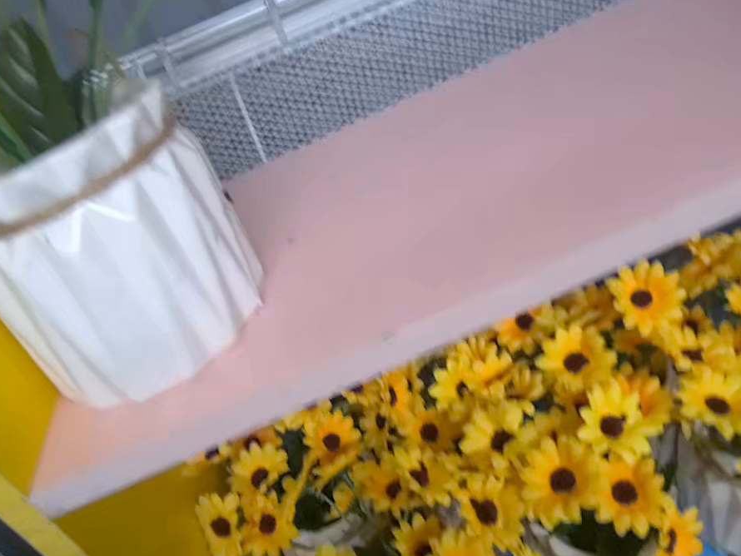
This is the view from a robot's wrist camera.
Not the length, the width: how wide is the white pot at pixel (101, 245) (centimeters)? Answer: 8.2 centimeters
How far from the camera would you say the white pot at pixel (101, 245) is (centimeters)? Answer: 17.0 centimeters
